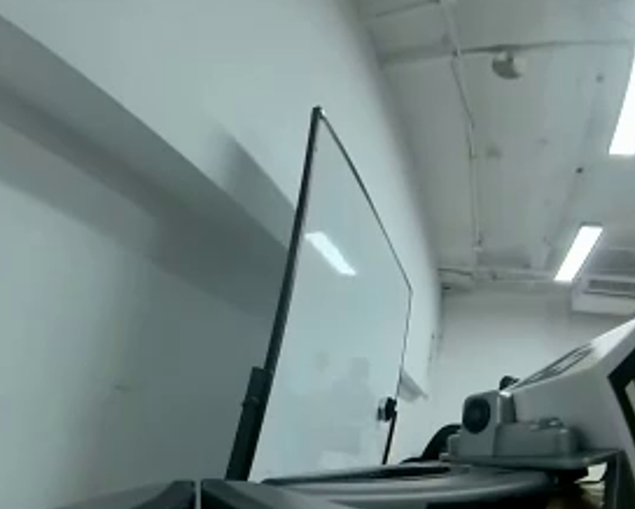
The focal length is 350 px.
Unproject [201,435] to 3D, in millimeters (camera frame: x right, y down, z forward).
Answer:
(-280, 472, 806)

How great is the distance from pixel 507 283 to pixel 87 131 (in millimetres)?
4813

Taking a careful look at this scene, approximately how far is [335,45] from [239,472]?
5.085 feet

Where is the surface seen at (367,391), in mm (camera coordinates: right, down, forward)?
(173, 422, 1098)

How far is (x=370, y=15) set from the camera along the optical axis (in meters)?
1.82

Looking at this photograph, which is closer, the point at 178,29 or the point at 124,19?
the point at 124,19

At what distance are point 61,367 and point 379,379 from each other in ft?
3.36

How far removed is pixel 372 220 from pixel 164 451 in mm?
859

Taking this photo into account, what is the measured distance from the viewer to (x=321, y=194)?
77.1 centimetres

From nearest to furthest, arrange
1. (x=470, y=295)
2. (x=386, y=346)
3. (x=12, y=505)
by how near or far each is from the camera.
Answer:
(x=12, y=505), (x=386, y=346), (x=470, y=295)

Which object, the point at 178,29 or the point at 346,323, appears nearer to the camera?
the point at 178,29

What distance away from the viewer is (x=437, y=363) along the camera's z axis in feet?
14.61

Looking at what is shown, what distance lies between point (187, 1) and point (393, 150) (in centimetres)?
175.1

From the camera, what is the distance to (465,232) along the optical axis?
3.68 m

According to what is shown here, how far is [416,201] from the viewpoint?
117.19 inches

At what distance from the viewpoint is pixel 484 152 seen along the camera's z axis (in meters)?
2.71

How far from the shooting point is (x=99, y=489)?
0.52m

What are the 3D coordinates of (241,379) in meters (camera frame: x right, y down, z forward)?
(-0.208, 0.362, 0.969)

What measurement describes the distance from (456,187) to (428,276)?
92.5cm

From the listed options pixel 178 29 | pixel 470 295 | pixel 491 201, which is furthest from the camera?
pixel 470 295

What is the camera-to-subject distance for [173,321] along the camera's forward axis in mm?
733

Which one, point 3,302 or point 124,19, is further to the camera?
point 124,19

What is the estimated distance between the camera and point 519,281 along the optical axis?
14.028 feet
